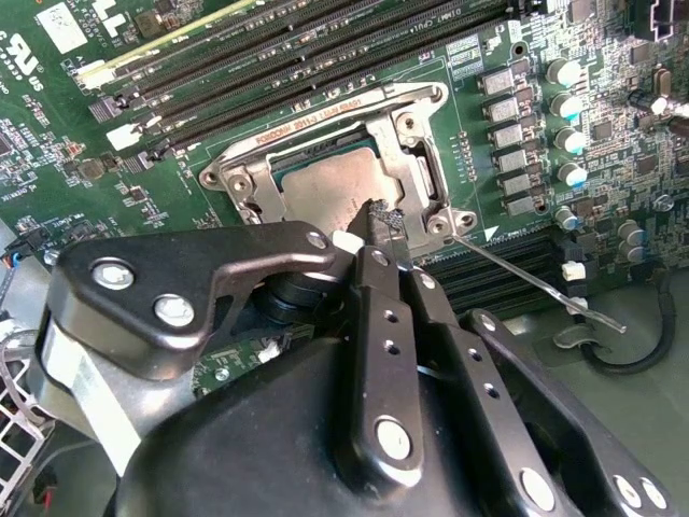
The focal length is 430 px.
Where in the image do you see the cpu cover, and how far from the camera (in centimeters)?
(323, 121), 16.1 centimeters

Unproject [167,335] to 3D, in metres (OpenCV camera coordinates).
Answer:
(-0.028, 0.013, 0.067)

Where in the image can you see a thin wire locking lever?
(531, 280)

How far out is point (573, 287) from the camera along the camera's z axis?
0.18 meters

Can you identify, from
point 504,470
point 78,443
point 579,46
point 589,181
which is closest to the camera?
point 504,470

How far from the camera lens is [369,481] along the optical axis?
2.37 inches

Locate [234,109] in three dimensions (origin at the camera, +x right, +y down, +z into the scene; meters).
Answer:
(-0.040, -0.054, 0.157)

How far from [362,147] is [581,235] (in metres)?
0.10

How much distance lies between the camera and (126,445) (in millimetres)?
63

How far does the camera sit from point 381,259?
12.5cm

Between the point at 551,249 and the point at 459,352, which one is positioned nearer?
the point at 459,352

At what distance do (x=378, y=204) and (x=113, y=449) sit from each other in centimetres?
11.6

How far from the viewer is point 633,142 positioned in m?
0.17

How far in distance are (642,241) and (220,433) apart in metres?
0.20

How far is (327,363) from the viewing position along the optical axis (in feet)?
0.27

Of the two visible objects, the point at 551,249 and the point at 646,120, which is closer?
the point at 646,120

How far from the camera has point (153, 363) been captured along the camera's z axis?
2.67 inches

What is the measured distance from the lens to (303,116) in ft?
0.53

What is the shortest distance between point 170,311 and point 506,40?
144mm
